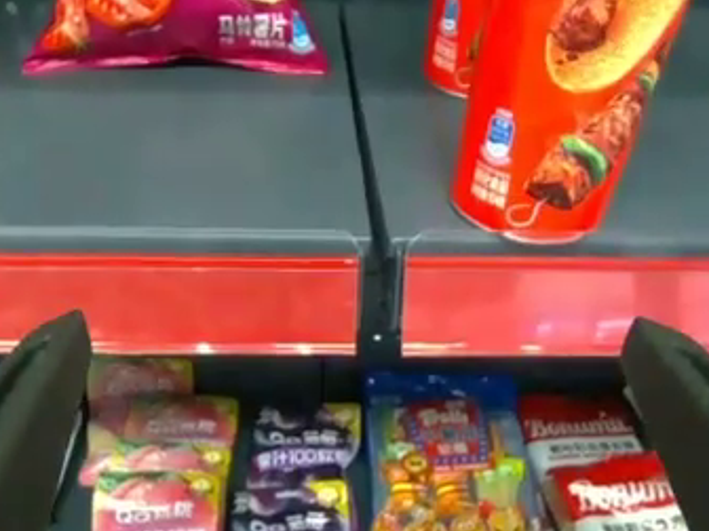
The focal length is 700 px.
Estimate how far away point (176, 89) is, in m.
0.365
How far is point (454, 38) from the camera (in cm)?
35.7
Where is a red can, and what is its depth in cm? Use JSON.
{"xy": [551, 95], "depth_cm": 23.6}
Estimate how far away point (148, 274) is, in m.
0.264
